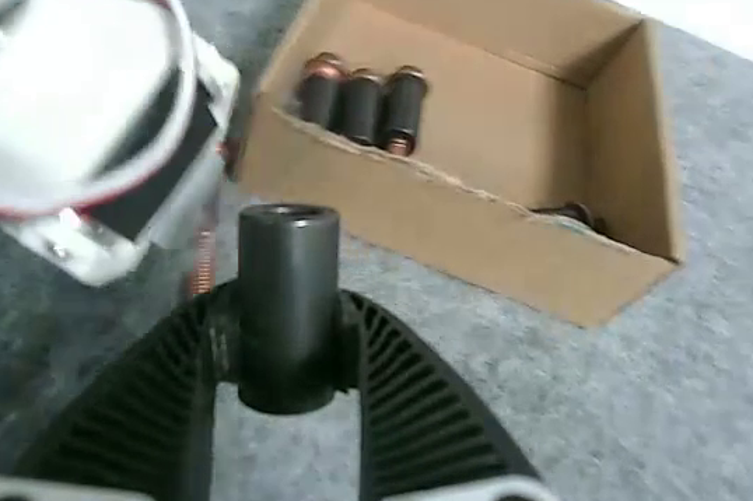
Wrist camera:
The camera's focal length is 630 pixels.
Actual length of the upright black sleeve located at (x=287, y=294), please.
Estimated 3.7 cm.
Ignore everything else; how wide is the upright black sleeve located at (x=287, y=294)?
It measures about 1.9 cm.
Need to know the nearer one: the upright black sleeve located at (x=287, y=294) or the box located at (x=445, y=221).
The closer one is the upright black sleeve.
